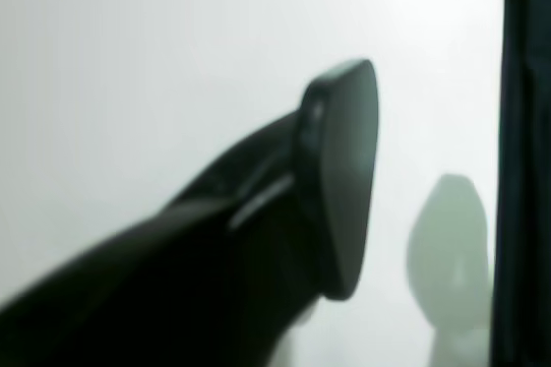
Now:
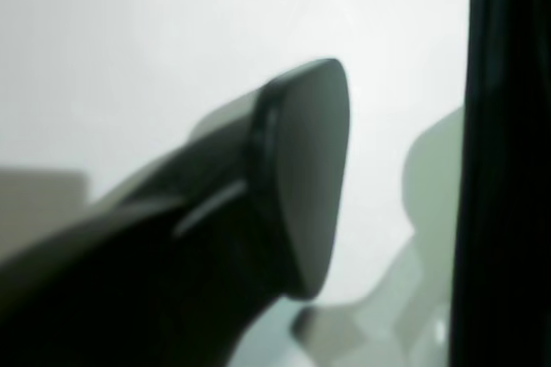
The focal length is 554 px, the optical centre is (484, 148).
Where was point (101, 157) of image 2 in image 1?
hidden
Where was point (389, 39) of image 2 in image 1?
[427, 165]
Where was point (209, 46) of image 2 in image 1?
hidden
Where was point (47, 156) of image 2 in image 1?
hidden
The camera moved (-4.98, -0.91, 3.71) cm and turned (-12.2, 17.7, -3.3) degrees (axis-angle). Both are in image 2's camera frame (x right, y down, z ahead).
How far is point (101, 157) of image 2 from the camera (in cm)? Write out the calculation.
Match in image 1: hidden, so can't triangulate
Depth by eye ≈ 10.2 cm
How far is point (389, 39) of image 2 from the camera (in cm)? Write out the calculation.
Match in image 1: (427, 165)
Lens distortion: small
Without the rotation = (427, 165) rotated by (12.2, -17.7, 3.3) degrees = (242, 32)
Shift in x = 242 - 389 = -147 px
Pixels from centre = 242 - 484 = -242 px
Depth = (focal length · move right - pixels from centre · move ahead) / shift = (554 · (-4.98) - (-242) · 3.71) / (-147) = (-2758.92 - (-897.82)) / (-147) = -1861.1 / (-147) = 12.7 cm
